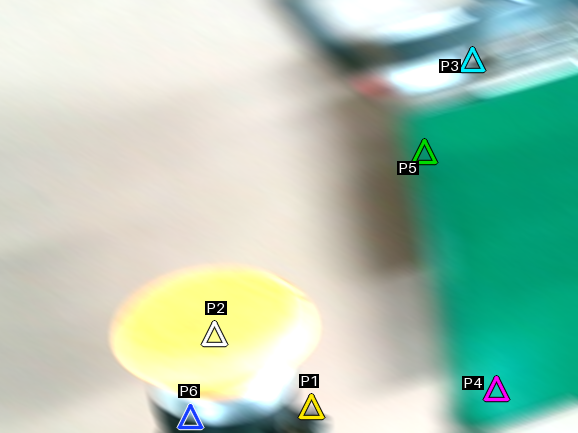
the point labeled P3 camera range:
214 millimeters
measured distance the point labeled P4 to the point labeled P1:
109 millimeters
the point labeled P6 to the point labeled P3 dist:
156 millimeters
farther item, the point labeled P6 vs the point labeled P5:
the point labeled P5
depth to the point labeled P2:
122 millimeters
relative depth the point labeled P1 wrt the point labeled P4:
70 millimeters
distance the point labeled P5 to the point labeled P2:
126 millimeters
